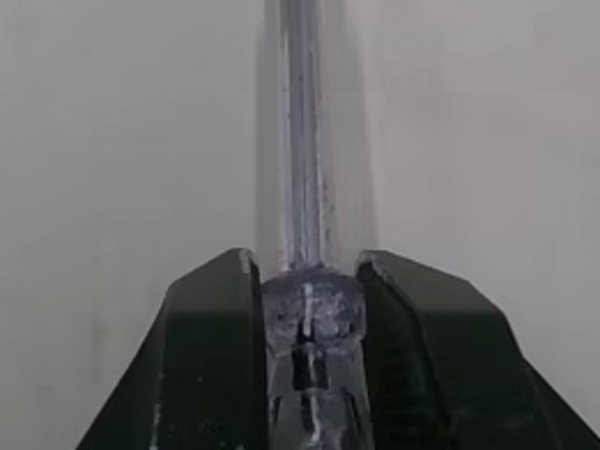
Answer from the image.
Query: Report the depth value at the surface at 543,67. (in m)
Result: 0.121m
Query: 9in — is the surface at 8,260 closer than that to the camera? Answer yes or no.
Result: yes
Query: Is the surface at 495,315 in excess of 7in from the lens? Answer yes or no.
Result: no
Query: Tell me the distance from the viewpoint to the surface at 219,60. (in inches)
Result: 4.8in
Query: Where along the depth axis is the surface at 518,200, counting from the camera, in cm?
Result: 11.5cm
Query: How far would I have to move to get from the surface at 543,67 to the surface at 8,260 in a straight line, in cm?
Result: 7.4cm
